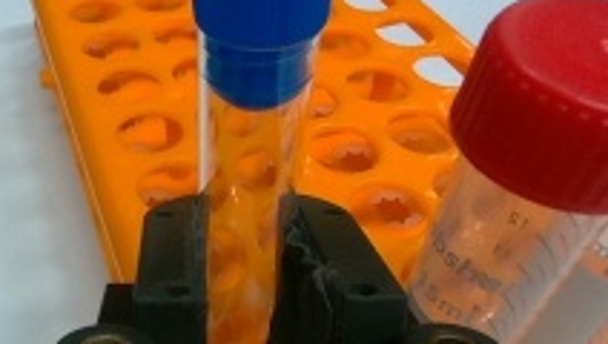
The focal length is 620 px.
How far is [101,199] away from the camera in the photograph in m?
0.147

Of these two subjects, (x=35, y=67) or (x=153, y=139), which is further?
(x=35, y=67)

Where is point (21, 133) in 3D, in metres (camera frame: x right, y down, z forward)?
(-0.110, -0.016, 0.230)

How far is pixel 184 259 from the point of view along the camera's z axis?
3.25 inches

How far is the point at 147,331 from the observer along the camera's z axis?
74mm

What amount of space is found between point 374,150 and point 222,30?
0.109 meters

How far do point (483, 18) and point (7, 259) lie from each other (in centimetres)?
24.9

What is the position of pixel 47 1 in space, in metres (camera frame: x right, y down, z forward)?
(-0.089, -0.060, 0.210)

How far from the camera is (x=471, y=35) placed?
0.315 meters

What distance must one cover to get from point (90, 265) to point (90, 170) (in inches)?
1.89

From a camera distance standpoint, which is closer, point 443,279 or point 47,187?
point 443,279

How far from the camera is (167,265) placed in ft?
0.267

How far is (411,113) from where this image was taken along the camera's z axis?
0.603 feet

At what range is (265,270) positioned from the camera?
88 millimetres

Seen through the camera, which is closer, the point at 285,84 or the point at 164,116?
the point at 285,84

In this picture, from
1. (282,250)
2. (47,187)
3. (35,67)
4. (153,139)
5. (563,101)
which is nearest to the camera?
(563,101)

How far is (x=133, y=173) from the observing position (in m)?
0.153

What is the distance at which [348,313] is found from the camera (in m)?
0.076

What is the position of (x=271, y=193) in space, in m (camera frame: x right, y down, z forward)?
(-0.004, 0.003, 0.080)

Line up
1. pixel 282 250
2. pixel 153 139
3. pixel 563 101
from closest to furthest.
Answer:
pixel 563 101, pixel 282 250, pixel 153 139

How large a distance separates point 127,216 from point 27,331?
0.060 metres

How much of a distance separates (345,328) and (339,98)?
0.116 meters
